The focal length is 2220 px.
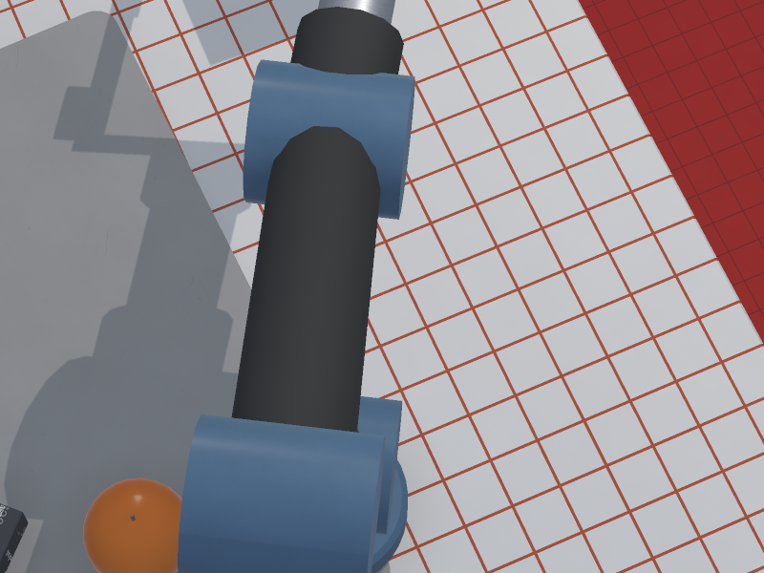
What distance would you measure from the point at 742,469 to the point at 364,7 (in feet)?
1.37

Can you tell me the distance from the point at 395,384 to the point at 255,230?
0.15m

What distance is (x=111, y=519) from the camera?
4.547 ft

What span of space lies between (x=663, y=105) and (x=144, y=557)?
1.36m

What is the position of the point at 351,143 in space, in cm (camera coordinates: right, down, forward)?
(-1.7, -7.9, 123.2)

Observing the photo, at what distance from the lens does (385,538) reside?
1.41 m

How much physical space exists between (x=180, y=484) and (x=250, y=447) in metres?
0.43

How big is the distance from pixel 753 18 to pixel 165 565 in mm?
1460

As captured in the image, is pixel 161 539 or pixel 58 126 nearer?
pixel 161 539

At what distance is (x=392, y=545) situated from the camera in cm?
141.5

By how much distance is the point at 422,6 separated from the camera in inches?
62.84

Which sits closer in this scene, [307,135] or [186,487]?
[186,487]

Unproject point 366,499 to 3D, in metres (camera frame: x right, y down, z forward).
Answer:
(-0.007, 0.099, 1.030)

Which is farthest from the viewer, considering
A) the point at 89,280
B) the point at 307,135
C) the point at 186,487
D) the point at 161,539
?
the point at 89,280

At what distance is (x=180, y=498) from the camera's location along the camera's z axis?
141.2cm

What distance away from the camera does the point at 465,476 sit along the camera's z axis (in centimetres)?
146.5

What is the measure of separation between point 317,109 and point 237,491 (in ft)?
0.94

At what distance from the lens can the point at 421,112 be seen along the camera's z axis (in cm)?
156.4

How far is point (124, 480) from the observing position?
1412 mm

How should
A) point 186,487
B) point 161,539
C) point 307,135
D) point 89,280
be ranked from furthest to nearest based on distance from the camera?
1. point 89,280
2. point 161,539
3. point 307,135
4. point 186,487

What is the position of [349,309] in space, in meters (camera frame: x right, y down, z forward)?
(-0.017, 0.012, 1.142)

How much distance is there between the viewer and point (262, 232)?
1201mm

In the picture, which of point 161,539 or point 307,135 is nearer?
point 307,135
